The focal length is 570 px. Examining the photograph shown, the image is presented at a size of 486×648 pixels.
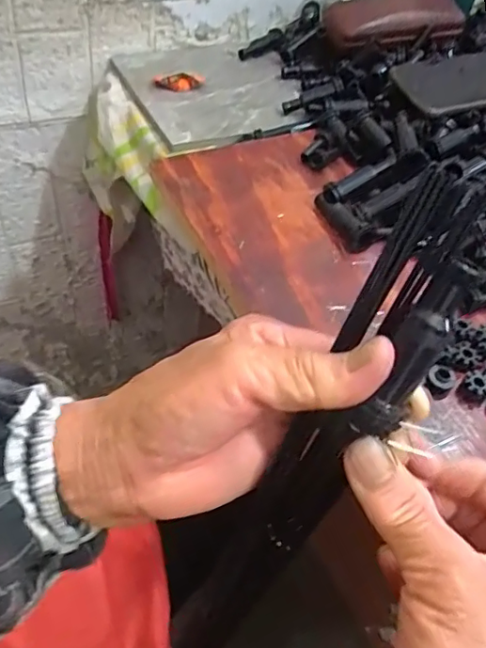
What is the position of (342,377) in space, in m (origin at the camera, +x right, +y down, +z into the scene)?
(0.036, 0.019, 0.203)

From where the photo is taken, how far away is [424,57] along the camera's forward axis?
2.021 feet

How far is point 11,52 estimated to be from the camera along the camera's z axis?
623 millimetres

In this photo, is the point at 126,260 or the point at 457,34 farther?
the point at 126,260

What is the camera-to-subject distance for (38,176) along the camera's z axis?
2.456 ft

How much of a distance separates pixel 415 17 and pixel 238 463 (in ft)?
1.956

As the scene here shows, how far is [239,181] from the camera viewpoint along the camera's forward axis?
0.515 meters

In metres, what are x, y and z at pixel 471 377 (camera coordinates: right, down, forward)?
(0.152, 0.036, 0.378)

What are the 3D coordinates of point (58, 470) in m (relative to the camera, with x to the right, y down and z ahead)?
(-0.072, 0.058, 0.223)

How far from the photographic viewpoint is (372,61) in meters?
0.618

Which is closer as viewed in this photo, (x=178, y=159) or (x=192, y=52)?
(x=178, y=159)

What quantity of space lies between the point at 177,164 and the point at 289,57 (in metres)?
0.260

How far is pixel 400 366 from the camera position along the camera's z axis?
204 millimetres

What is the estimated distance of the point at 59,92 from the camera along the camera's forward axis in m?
0.677

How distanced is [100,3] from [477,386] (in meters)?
0.563

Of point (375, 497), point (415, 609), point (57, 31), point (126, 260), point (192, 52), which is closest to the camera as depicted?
point (415, 609)

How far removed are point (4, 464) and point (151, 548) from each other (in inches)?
12.25

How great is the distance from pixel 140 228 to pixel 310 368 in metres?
0.695

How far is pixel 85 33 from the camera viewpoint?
64.2 centimetres

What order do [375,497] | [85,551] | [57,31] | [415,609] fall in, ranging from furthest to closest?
1. [57,31]
2. [85,551]
3. [375,497]
4. [415,609]

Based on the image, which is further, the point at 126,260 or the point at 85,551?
the point at 126,260

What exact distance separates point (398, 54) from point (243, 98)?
177 millimetres

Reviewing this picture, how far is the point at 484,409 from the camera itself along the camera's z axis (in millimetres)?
375
